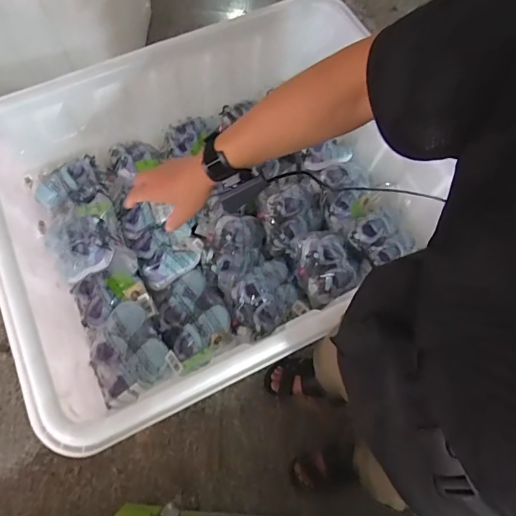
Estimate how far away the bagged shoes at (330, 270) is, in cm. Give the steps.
Edge pixels: (306, 236), (339, 297)
True span ≈ 16.8 cm
Span in pixels = √((339 - 306)² + (297 - 236)²) = 69 px
Focal length ≈ 420 px
Depth = focal length × true span / span in pixels = 420 × 16.8 / 69 = 102.3 cm
